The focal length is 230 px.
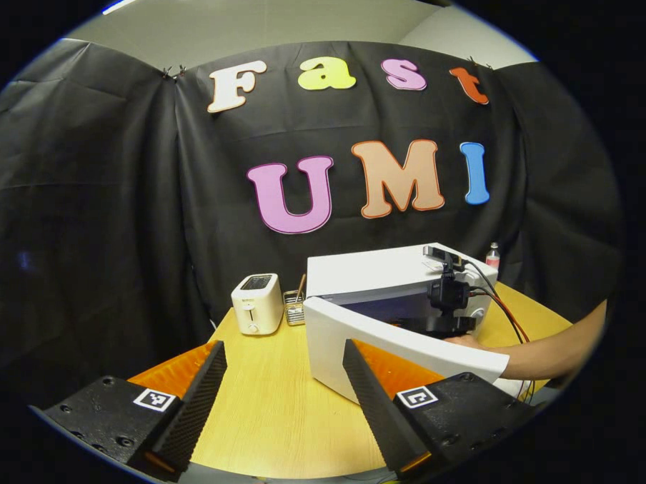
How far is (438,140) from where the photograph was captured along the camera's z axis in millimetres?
735

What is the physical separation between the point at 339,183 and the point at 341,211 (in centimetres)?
10.9

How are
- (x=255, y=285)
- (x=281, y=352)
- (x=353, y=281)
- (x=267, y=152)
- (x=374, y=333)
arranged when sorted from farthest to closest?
1. (x=267, y=152)
2. (x=255, y=285)
3. (x=281, y=352)
4. (x=353, y=281)
5. (x=374, y=333)

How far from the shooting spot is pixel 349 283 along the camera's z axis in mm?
419

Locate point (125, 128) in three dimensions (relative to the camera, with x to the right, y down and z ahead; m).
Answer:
(-0.639, -0.450, 0.457)

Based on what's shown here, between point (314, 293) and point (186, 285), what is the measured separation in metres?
0.62

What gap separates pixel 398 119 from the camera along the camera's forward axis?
0.72 metres

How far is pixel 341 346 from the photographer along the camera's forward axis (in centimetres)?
31.4

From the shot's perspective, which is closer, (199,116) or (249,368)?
(249,368)

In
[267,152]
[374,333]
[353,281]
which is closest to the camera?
[374,333]

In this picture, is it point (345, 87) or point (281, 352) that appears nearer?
point (281, 352)

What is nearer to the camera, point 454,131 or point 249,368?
point 249,368

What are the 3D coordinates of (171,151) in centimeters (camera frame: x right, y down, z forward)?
(-56.0, -40.3, 66.9)

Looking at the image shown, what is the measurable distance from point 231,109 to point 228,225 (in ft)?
1.73

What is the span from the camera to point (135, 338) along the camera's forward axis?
46.6cm

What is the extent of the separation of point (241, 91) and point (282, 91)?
6.71 inches

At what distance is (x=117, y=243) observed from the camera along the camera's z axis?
46.2cm

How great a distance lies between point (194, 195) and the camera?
0.73 metres

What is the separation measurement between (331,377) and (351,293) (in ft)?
0.64

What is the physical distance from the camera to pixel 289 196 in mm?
768

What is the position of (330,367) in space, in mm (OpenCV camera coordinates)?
(23, 254, 355)

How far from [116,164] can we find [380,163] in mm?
884

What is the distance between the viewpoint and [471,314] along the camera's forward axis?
375mm
